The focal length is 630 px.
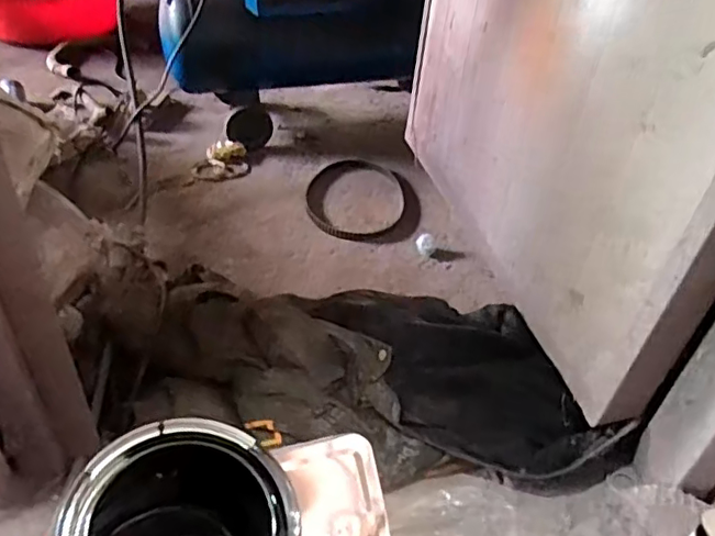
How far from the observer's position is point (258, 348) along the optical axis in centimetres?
95.4

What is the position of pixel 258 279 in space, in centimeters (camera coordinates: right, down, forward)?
(-19.6, 2.3, 125.2)

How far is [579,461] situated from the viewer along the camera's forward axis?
84.7 centimetres

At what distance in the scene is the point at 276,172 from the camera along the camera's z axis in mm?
1591

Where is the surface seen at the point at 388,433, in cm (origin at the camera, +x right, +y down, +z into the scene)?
(4.4, 23.4, 89.4)

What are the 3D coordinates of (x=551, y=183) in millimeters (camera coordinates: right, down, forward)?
(279, -121, 906)

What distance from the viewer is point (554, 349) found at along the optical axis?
0.948 m

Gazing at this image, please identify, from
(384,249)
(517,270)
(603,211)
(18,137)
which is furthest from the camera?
(384,249)

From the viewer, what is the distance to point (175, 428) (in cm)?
33.0

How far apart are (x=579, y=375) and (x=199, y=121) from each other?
130.6 centimetres

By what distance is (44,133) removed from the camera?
981mm

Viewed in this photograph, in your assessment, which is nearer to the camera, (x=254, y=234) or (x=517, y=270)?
(x=517, y=270)

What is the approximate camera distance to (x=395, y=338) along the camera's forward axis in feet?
3.358

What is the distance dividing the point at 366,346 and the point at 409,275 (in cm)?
35.0

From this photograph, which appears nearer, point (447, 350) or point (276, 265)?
point (447, 350)

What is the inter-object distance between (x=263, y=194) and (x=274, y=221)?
0.125 metres

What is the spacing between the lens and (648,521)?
793 millimetres

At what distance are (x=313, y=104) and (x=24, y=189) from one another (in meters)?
1.141

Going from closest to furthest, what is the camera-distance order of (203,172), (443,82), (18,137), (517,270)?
(18,137), (517,270), (443,82), (203,172)

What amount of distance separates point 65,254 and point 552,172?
2.549ft

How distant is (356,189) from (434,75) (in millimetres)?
382

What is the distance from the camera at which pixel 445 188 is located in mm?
1288
